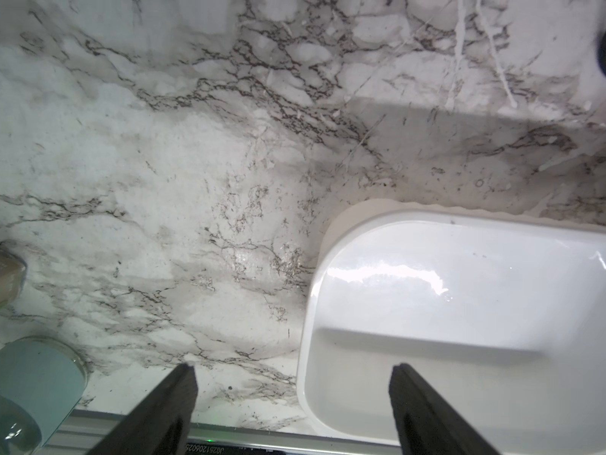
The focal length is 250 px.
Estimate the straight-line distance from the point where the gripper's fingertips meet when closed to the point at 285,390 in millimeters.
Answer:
191

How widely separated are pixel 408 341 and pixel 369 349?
0.034 m

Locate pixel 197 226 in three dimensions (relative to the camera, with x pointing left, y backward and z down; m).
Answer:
(0.081, -0.191, -0.001)

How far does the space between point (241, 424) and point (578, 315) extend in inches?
12.87

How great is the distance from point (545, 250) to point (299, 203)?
0.183 metres

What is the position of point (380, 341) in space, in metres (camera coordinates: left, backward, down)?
(-0.067, -0.224, 0.093)

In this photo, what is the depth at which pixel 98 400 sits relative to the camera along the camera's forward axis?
0.857 ft

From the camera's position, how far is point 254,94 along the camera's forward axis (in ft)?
0.526

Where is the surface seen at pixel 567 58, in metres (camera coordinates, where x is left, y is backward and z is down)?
(-0.152, -0.158, -0.092)

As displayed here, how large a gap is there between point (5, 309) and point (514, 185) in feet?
1.420

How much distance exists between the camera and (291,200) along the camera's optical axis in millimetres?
185

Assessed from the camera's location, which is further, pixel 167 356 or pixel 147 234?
pixel 167 356

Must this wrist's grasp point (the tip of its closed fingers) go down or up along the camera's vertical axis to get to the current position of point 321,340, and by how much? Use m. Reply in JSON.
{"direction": "down", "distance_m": 0.036}

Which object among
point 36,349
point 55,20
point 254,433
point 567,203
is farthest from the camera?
point 254,433

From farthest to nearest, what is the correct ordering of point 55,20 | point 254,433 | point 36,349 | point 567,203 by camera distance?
point 254,433, point 36,349, point 567,203, point 55,20

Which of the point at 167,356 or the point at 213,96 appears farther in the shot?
the point at 167,356

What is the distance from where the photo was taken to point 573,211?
19.1 cm

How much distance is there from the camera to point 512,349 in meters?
0.227

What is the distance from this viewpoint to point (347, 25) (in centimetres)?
14.9

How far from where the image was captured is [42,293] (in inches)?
8.32

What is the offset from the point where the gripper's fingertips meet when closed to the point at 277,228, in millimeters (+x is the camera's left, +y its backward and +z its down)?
(14, -98, -51)

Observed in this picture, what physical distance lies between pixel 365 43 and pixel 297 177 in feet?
0.272

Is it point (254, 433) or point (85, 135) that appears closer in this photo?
point (85, 135)

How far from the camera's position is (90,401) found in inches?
10.29

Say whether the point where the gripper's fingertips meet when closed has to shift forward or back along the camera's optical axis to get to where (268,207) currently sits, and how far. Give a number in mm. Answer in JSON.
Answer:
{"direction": "forward", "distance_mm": 92}

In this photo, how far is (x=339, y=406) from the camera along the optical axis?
0.615 feet

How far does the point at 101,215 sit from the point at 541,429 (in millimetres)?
366
